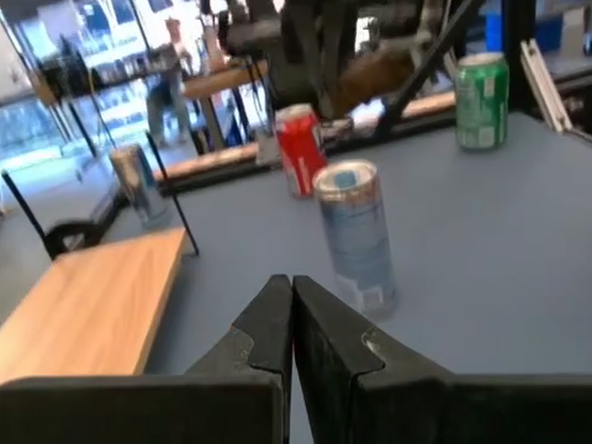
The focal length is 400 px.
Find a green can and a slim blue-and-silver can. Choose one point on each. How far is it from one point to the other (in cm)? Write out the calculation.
Green can: at (484, 69), depth: about 52.3 cm
Slim blue-and-silver can: at (345, 183), depth: about 31.6 cm
Offset in the image plane: about 29.0 cm
Depth offset = 52.3 - 31.6 = 20.7 cm
Distance = sqrt(offset in the image plane^2 + depth offset^2) = sqrt(29.0^2 + 20.7^2) = 35.6 cm
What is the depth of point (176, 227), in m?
0.64
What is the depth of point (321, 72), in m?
0.34
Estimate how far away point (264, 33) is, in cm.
37.1
